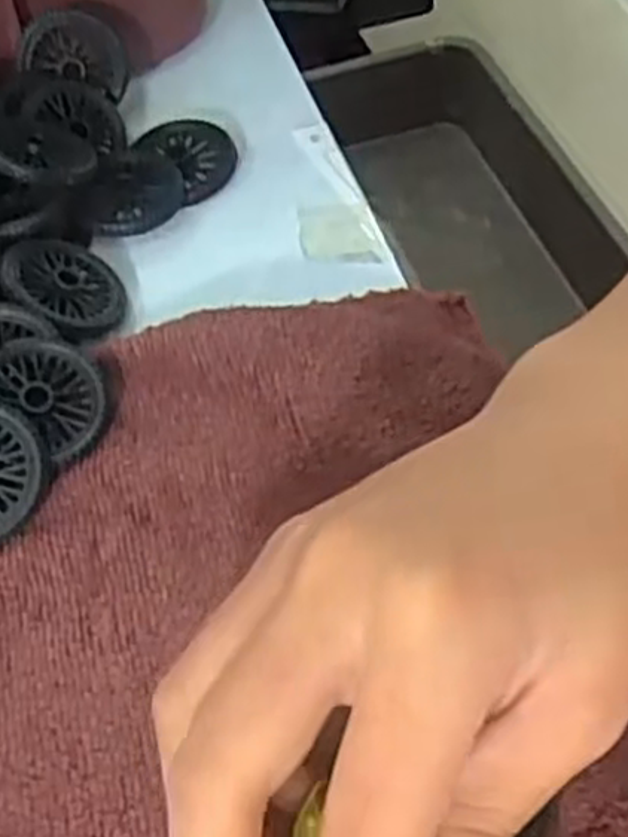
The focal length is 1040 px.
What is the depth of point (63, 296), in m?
0.31
